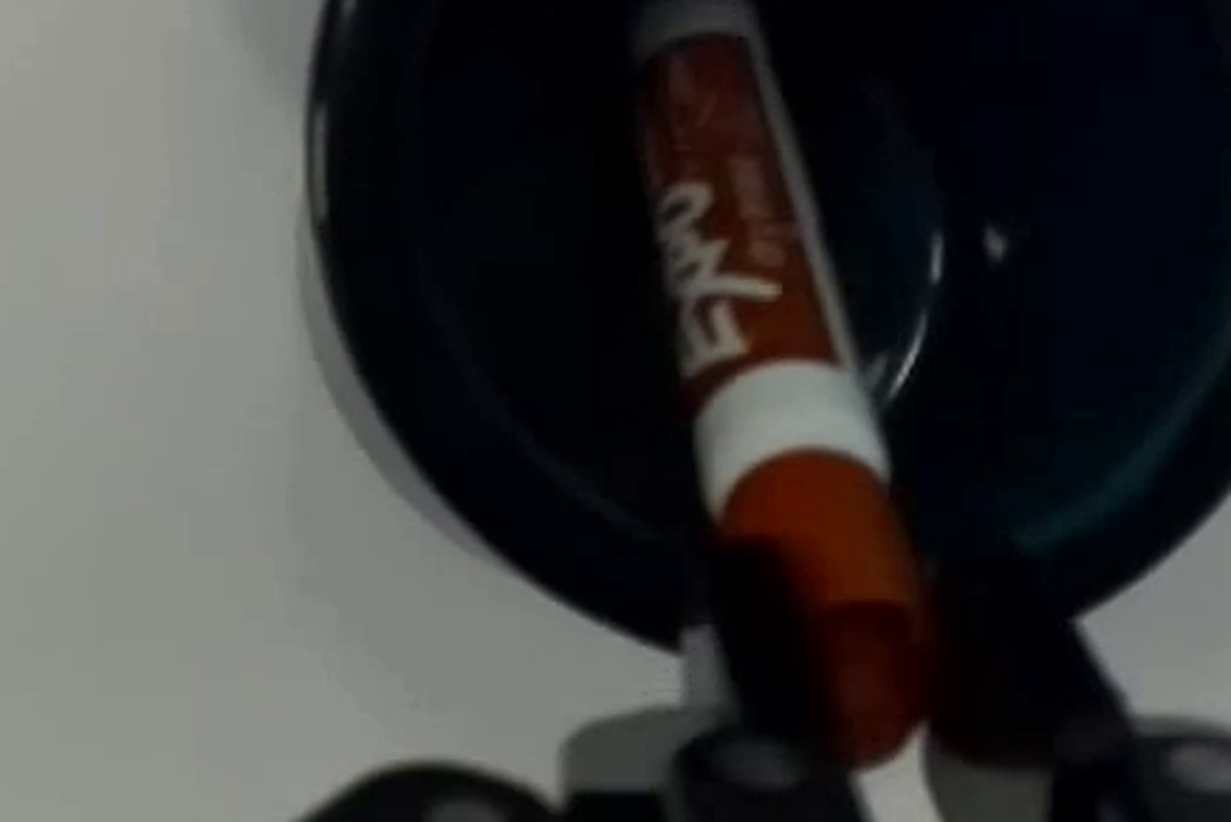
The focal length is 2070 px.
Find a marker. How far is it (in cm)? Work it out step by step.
Pixel: (786, 453)
Opposite edges: (685, 394), (857, 348)
Apparent span = √((857 − 685)² + (394 − 348)²) = 178 px
Physical span ≈ 1.8 cm
Distance = focal length × physical span ÷ apparent span = 2070 × 1.8 ÷ 178 = 20.9 cm
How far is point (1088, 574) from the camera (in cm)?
20.9
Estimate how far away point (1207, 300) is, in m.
0.21
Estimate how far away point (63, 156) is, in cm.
27.9
